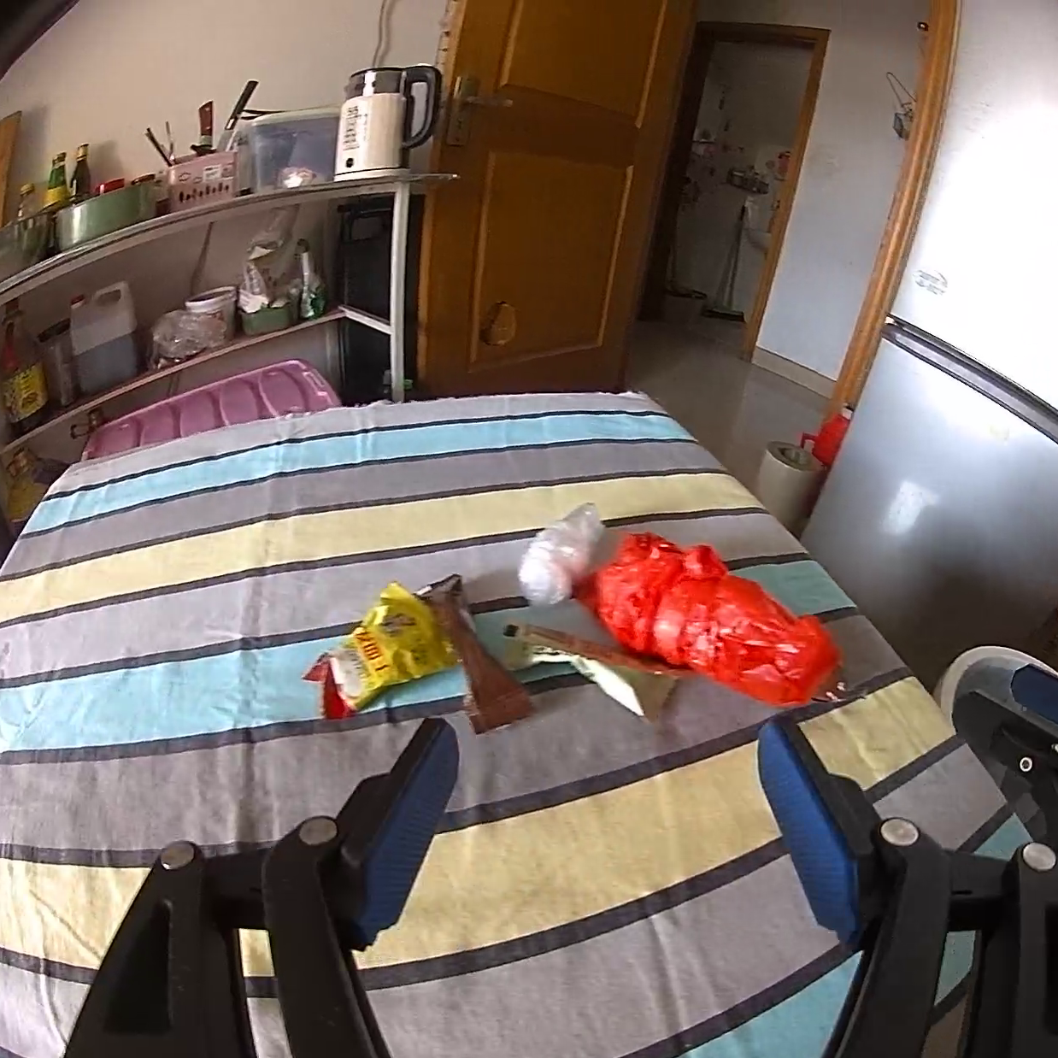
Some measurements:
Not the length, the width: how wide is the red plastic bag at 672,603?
~4.1 cm
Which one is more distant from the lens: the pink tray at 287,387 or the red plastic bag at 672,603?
the pink tray
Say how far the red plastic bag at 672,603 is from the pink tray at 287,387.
~97.0 cm
